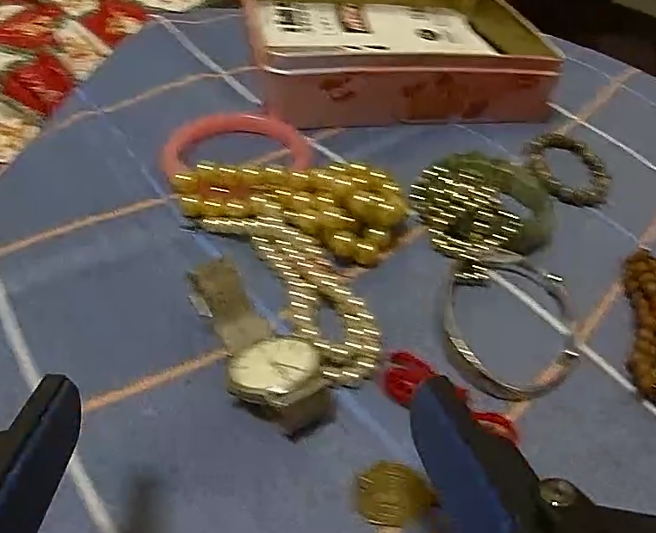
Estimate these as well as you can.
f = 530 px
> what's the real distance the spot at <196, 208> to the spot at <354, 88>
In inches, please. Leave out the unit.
4.6
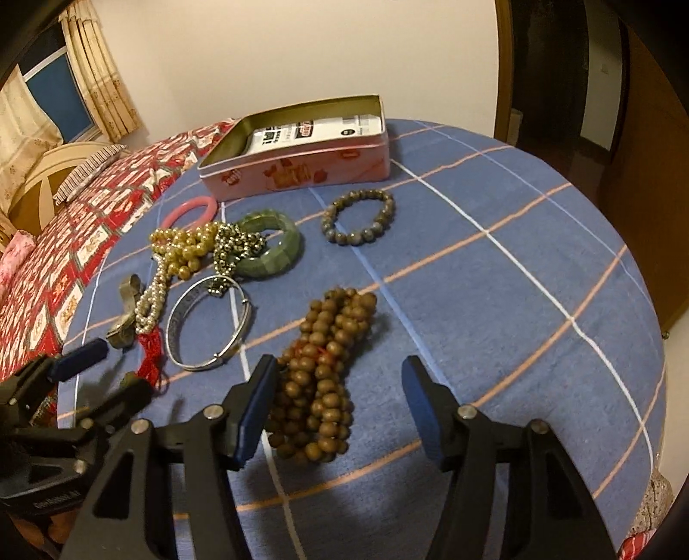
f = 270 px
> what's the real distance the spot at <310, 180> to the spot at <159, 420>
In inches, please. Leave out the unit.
9.2
